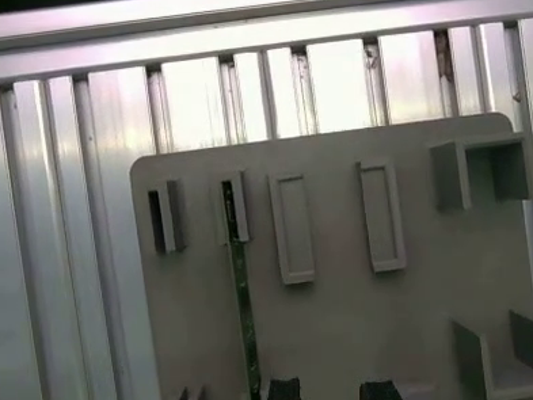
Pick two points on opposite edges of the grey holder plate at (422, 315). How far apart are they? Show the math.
Actual size ≈ 20.5 cm
Edge pixels: (156, 349), (532, 296)
Size in pixels = √((532 - 156)² + (349 - 296)²) = 380 px
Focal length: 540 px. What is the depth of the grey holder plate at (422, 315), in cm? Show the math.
Distance from the camera = focal length · actual size / size in pixels = 540 · 20.5 / 380 = 29.1 cm
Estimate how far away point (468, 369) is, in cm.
27.4
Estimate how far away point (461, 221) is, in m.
0.29
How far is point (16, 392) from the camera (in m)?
0.29
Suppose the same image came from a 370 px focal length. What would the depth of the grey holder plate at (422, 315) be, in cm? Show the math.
Distance from the camera = focal length · actual size / size in pixels = 370 · 20.5 / 380 = 20.0 cm
